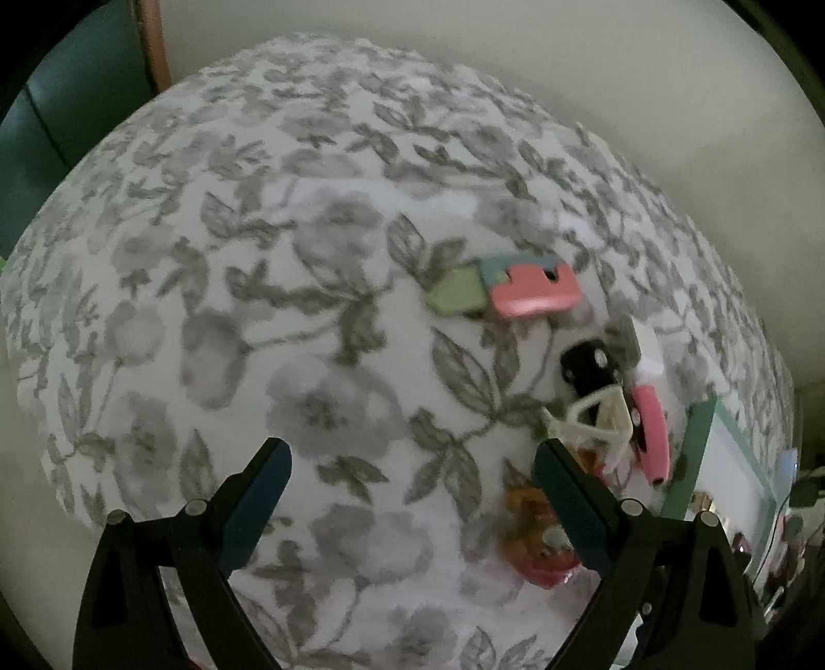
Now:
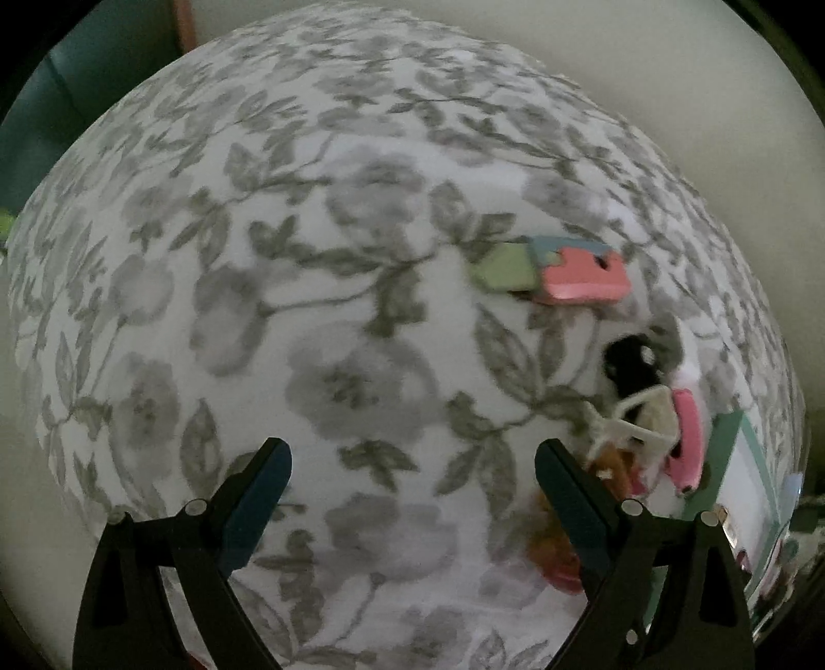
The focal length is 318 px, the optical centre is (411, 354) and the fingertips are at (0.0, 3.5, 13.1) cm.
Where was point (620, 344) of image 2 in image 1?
[575, 350]
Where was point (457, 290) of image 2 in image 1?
[413, 316]
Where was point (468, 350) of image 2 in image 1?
[426, 370]
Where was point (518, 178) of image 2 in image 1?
[470, 202]
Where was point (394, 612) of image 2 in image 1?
[381, 613]
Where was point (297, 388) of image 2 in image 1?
[277, 415]
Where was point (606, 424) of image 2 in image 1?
[562, 427]
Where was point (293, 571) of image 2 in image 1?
[286, 579]
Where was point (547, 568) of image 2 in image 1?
[521, 565]
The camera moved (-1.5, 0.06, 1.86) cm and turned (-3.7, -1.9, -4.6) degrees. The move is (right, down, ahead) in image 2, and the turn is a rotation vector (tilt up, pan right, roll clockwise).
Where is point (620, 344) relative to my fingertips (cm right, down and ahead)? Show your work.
In image 1: (575, 350)
Lens distortion: too large to triangulate
Estimated depth ≈ 15.5 cm
Right of the camera ≈ 12.1 cm
Down from the camera ≈ -0.6 cm
From the fingertips = (right, down, depth) − fingertips = (12.1, -0.6, 15.5) − (0.0, 3.5, 13.1) = (12.1, -4.1, 2.4) cm
Between the fingers? no
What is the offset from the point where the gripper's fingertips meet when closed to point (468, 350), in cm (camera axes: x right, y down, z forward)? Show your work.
In image 1: (426, 370)
Lens distortion: small
Corrected for the turn = (426, 370) rotated by (3.7, 1.9, 4.6) degrees = (436, 351)
Parallax in x = 436 − 468 = -32 px
Pixels from centre = 436 − 411 = 25 px
Depth = (focal length × move right − pixels from centre × move ahead) ÷ parallax = (318 × (-1.5) − 25 × 1.86) ÷ (-32) = (-477 − 46.5) ÷ (-32) = -523.5 ÷ (-32) = 16.4 cm
Right of the camera = (x − centre x) × depth ÷ focal length = (468 − 411) × 16.4 ÷ 318 = 2.9 cm
Down from the camera = (y − centre y) × depth ÷ focal length = (350 − 354) × 16.4 ÷ 318 = -0.2 cm
From the fingertips = (right, down, depth) − fingertips = (2.9, -0.2, 16.4) − (0.0, 3.5, 13.1) = (2.9, -3.7, 3.3) cm
Between the fingers? no
